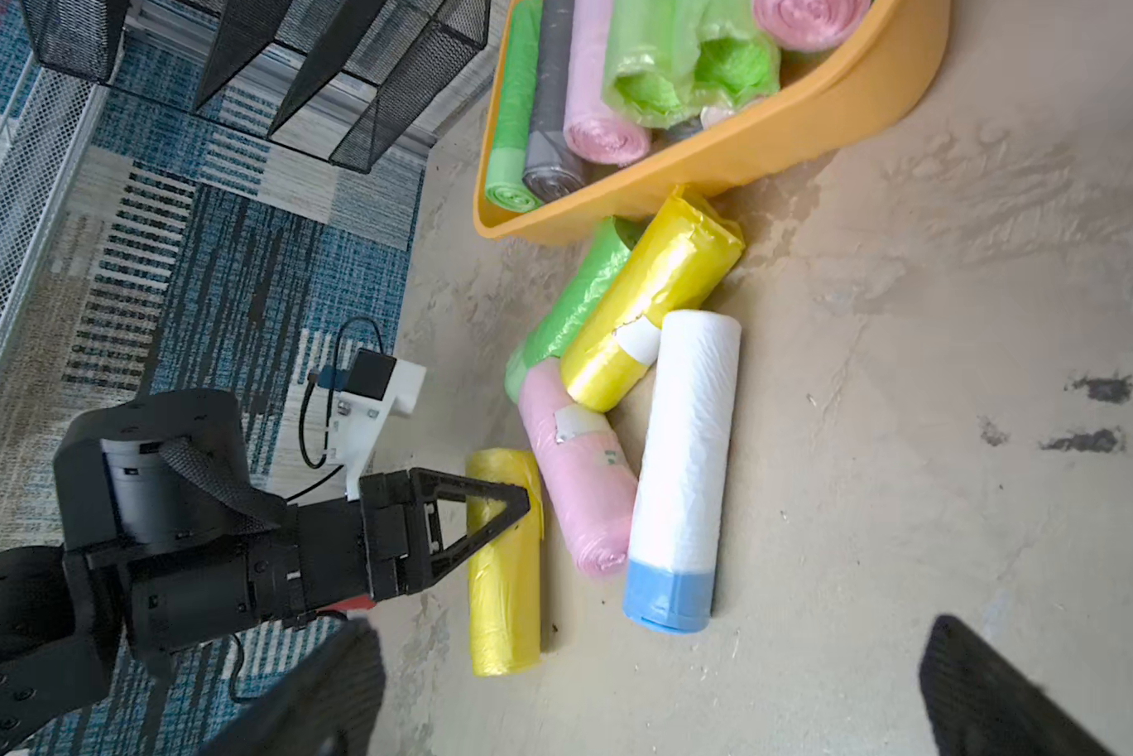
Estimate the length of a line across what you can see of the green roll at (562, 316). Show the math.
Actual span ~ 14.8 cm
Edges: (509, 397), (627, 220)
Span in the image = sqrt((627 - 509)**2 + (397 - 220)**2) = 213 px
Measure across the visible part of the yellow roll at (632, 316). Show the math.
Actual span ~ 13.9 cm
Edges: (570, 394), (716, 213)
Span in the image = sqrt((716 - 570)**2 + (394 - 213)**2) = 233 px
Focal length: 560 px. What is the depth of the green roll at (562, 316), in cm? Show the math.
Distance = focal length * actual span / span in the image = 560 * 14.8 / 213 = 38.9 cm
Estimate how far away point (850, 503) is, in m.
0.248
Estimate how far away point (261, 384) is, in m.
0.709
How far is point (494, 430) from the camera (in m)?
0.503
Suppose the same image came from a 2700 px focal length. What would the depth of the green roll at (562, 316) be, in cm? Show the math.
Distance = focal length * actual span / span in the image = 2700 * 14.8 / 213 = 187.6 cm
